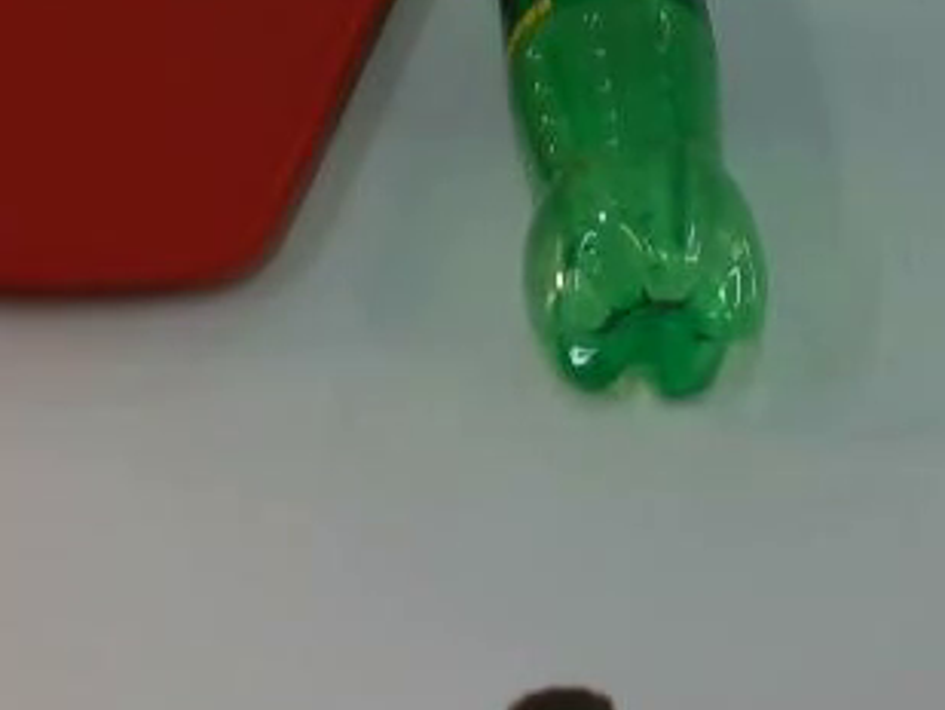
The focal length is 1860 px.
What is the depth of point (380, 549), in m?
0.459
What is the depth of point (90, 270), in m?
0.506
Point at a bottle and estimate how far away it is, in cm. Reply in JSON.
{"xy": [646, 261], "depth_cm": 45.8}
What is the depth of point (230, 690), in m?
0.435
